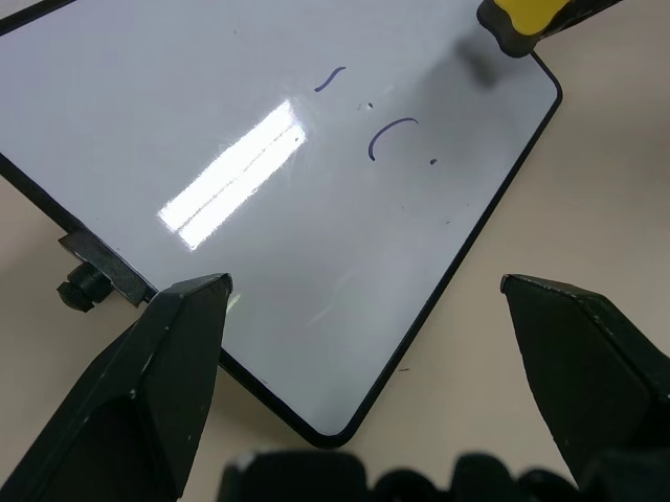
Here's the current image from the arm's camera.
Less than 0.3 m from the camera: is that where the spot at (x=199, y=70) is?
yes
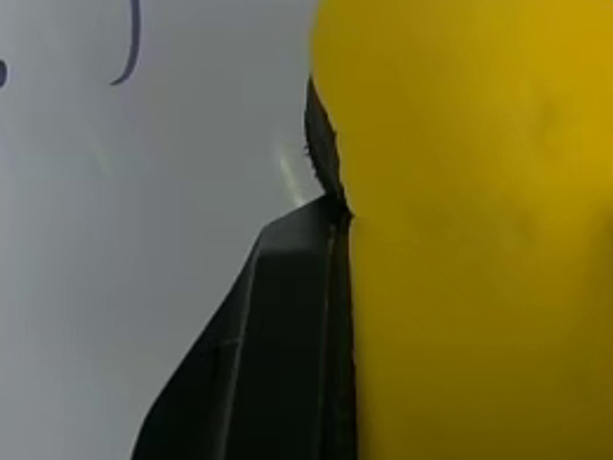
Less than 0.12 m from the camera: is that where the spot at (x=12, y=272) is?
no
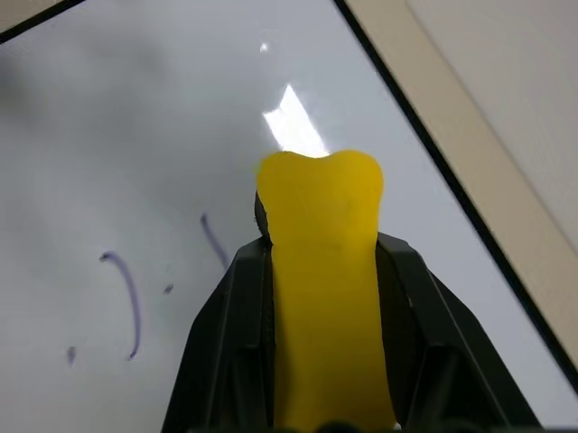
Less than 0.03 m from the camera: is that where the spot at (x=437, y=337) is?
no
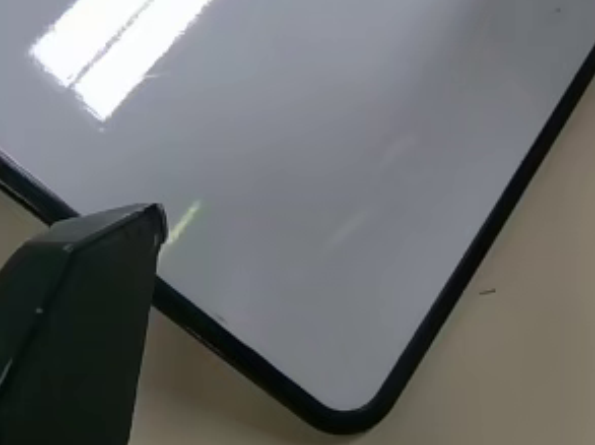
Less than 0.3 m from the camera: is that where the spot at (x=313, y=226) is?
yes
